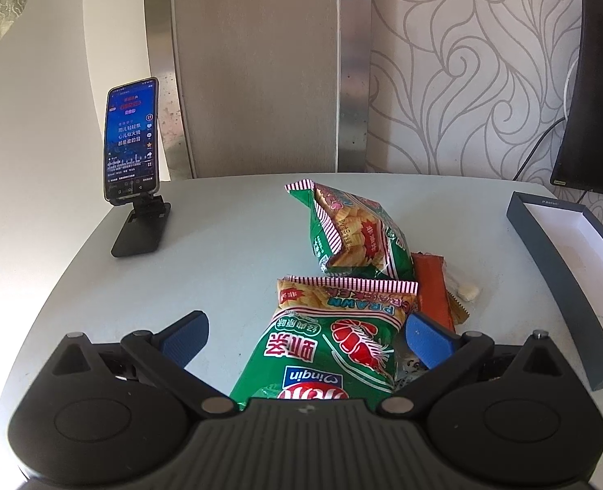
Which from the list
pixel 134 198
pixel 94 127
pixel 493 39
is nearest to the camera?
pixel 134 198

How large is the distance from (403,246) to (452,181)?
0.951 feet

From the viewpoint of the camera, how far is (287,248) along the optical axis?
1.105 ft

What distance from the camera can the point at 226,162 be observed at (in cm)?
56.4

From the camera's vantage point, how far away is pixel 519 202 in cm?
33.9

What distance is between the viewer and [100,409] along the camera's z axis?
0.050 meters

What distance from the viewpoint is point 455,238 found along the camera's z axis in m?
0.343

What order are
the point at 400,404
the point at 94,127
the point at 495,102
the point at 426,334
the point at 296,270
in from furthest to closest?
the point at 94,127, the point at 495,102, the point at 296,270, the point at 426,334, the point at 400,404

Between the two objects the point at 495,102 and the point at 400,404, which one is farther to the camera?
the point at 495,102

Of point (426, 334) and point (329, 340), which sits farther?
point (329, 340)

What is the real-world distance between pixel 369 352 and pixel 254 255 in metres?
0.186

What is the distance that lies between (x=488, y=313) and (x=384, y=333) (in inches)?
5.58

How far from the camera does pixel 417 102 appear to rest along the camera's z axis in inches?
20.37

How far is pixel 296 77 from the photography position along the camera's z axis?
46.0cm

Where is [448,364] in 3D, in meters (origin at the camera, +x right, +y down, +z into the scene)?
(0.042, 0.034, 0.075)

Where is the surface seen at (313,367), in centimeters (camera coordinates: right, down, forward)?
(0.6, 7.1, 16.5)

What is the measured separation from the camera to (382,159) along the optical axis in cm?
60.0

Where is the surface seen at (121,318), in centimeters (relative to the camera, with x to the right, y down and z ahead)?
(-17.8, 7.3, 25.6)

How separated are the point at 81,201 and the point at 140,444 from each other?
0.664m

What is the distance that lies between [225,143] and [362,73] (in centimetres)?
28.0

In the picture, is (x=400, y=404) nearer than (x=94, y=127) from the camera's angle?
Yes

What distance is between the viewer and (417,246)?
1.097 ft

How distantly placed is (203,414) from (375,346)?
14.1cm
